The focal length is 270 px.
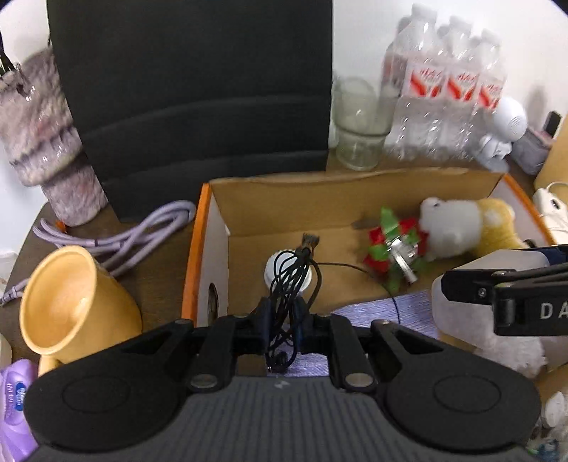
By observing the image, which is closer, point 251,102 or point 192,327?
point 192,327

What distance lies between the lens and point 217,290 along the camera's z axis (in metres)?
0.197

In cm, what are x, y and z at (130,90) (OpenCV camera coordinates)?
(-13.4, -13.1, 17.8)

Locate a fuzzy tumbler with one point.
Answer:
[46, 142]

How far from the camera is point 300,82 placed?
194 millimetres

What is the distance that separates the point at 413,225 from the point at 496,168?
12.06 inches

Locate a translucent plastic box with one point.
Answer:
(489,256)

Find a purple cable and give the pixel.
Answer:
(135, 231)

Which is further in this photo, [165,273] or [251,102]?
[165,273]

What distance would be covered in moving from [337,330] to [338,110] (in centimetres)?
28.2

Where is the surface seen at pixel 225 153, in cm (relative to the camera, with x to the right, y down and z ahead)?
(-5.6, -8.2, 24.4)

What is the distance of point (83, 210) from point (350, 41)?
408 millimetres

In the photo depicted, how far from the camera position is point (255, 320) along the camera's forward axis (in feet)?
0.335

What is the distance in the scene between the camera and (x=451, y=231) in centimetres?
20.6

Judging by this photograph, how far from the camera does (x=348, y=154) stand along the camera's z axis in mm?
323

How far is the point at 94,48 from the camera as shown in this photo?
13.8cm

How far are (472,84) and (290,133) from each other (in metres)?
0.272

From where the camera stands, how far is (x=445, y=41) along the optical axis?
0.733ft

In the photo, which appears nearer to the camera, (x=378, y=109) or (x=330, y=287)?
(x=330, y=287)

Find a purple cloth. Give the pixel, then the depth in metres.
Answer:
[408,309], 0.201 metres

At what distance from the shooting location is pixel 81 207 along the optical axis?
275mm

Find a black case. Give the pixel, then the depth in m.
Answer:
(191, 89), 0.191 m
